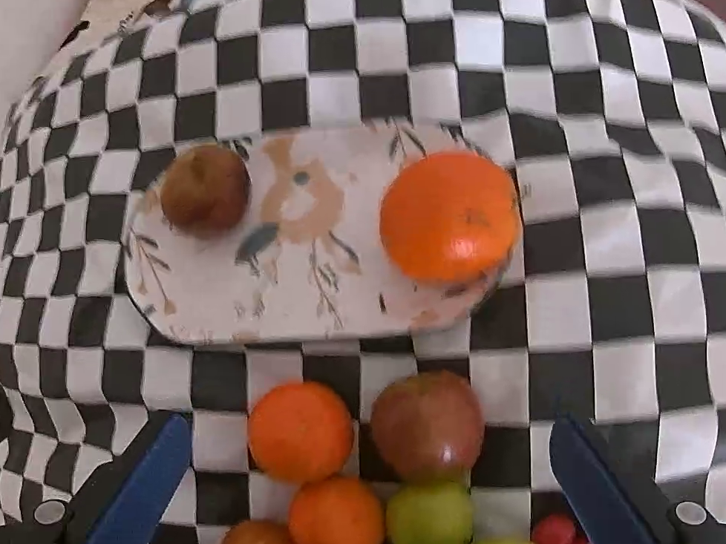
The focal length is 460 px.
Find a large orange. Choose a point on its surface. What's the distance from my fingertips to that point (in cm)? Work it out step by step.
Where the fingertips would meet: pixel (372, 410), depth ≈ 12.9 cm
Large orange: pixel (449, 217), depth ≈ 24.0 cm
Ahead = object depth − fingertip depth = 24.0 − 12.9 = 11.1 cm
Right of the fingertips ≈ 4.2 cm
Down from the fingertips ≈ -7.2 cm
Total distance = √(ahead² + right² + down²) = √(11.1² + 4.2² + (-7.2)²) = 13.9 cm
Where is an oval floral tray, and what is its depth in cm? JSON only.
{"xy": [252, 294], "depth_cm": 30.9}
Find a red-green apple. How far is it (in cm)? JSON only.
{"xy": [427, 427], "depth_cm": 23.5}
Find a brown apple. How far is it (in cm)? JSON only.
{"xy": [206, 187], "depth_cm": 28.2}
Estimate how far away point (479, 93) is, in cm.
31.9
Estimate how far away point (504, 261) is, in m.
0.27
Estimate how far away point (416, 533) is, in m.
0.23
